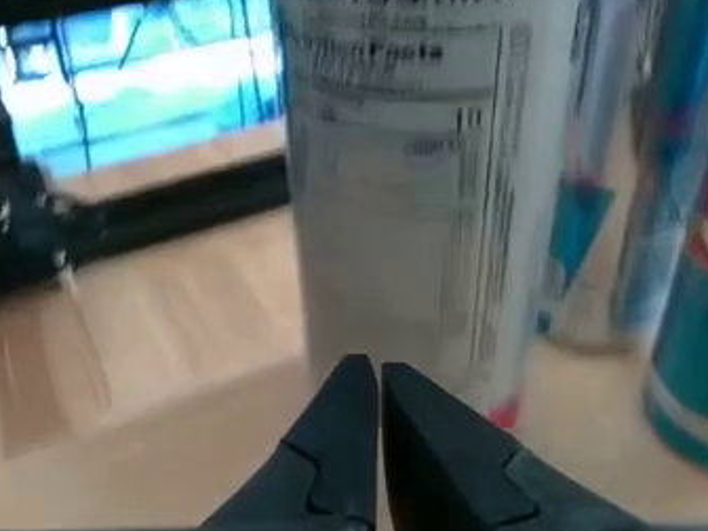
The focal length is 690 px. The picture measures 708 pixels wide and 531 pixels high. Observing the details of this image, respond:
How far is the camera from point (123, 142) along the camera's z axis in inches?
105.60

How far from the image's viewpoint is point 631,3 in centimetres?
17.8

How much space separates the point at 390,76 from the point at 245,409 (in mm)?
143

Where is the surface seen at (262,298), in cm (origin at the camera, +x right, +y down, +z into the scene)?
(-7.0, 2.5, 51.3)

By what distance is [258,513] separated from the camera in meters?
0.060

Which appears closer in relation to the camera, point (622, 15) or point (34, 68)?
point (622, 15)

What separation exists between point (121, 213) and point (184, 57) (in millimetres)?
3021

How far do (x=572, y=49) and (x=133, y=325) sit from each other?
0.426 m

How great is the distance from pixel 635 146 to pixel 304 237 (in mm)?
109

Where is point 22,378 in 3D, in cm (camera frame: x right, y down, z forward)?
(-22.3, 7.6, 44.7)

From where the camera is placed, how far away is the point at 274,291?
517 millimetres

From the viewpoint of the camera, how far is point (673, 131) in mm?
195

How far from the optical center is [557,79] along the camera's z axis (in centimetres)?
11.9

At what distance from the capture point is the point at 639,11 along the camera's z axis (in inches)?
7.02

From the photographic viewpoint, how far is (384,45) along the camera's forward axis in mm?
107

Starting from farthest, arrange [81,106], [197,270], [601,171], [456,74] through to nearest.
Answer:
[81,106]
[197,270]
[601,171]
[456,74]

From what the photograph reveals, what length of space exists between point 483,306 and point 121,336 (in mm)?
393

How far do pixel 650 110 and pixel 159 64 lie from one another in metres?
3.442

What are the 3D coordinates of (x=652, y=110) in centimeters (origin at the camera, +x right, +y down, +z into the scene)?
(8.2, -4.3, 19.2)

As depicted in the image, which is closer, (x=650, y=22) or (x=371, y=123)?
(x=371, y=123)

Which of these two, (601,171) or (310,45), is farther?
(601,171)

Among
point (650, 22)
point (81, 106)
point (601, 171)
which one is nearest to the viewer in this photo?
point (650, 22)

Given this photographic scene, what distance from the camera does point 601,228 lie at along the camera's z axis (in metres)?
0.213
